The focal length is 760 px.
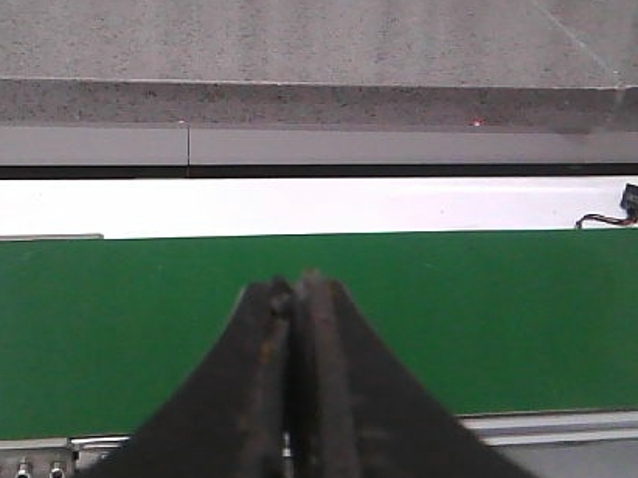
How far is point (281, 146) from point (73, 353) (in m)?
0.31

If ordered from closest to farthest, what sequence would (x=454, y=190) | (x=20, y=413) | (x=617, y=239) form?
(x=20, y=413)
(x=617, y=239)
(x=454, y=190)

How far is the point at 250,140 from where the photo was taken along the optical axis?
0.65 metres

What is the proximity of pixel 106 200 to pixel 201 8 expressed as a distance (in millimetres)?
237

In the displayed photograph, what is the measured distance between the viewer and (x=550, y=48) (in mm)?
724

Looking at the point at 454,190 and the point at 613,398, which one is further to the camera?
the point at 454,190

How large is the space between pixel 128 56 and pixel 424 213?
0.28 m

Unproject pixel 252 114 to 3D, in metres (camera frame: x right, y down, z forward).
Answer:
(-0.056, -0.104, 0.629)

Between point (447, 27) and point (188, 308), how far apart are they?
455 mm

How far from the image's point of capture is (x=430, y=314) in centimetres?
44.4

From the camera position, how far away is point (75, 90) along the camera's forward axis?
59.4 centimetres

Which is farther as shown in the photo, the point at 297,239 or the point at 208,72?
the point at 208,72

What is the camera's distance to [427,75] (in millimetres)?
654

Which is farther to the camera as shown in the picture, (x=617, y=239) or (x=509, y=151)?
(x=509, y=151)

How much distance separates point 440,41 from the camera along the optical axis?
72.0cm

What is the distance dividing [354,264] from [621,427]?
0.549 feet

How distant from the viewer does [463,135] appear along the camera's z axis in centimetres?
68.2

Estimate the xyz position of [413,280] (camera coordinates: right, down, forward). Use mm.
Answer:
(57, 24, 467)

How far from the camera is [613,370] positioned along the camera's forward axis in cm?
41.9

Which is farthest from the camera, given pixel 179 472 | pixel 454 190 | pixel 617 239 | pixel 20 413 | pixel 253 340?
pixel 454 190

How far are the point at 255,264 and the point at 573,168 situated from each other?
38.6 centimetres

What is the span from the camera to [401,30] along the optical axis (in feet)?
2.41

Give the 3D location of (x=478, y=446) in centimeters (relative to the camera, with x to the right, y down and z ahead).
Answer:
(1.5, 1.9, 7.4)
